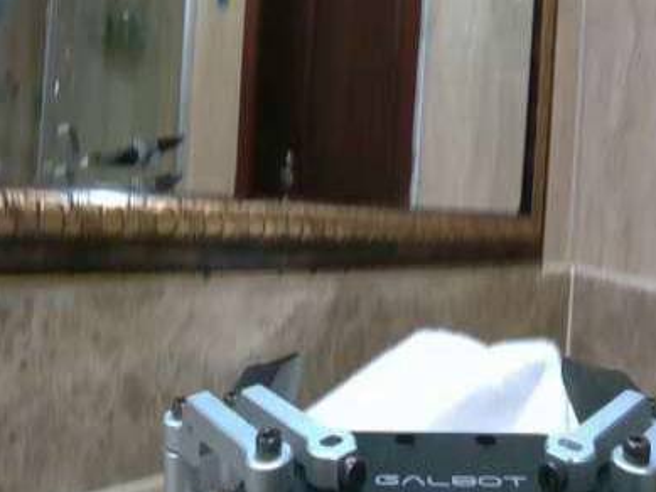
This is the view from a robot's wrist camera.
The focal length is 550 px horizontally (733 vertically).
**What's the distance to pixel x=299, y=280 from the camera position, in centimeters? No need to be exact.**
That's 51 centimeters.

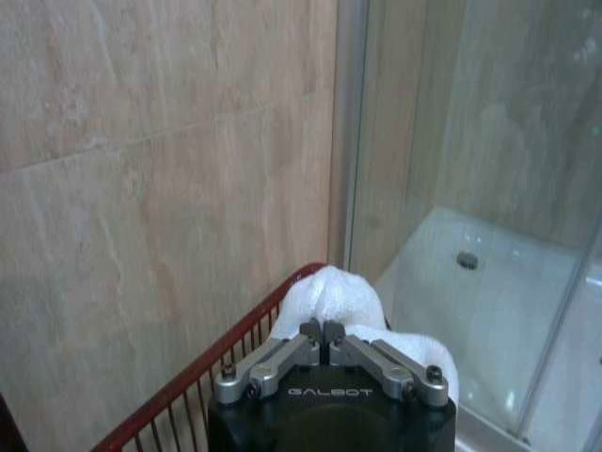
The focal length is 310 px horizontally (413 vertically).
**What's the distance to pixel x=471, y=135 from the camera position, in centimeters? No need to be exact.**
That's 44 centimeters.

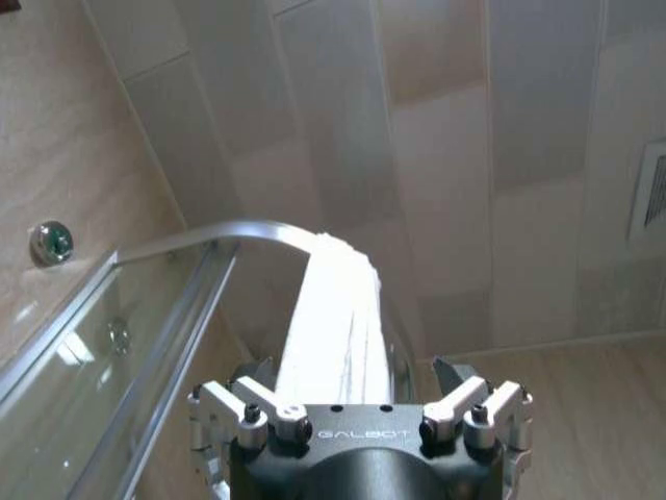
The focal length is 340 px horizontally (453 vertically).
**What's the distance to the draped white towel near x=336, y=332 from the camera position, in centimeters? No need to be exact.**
That's 70 centimeters.

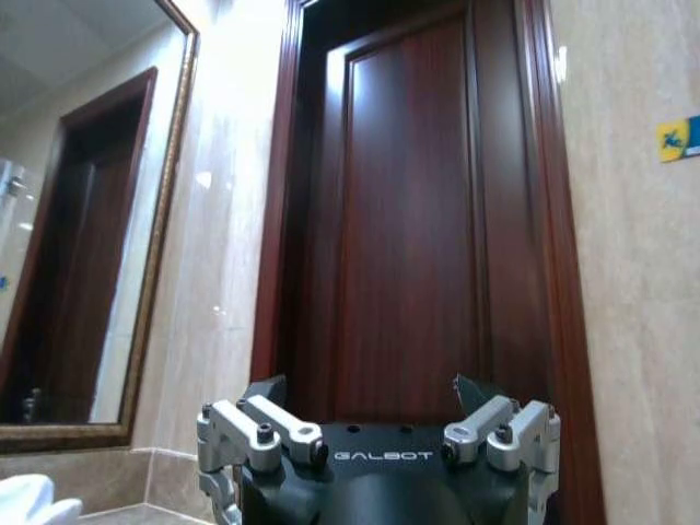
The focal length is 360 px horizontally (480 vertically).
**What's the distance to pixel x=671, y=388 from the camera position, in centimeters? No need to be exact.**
That's 57 centimeters.

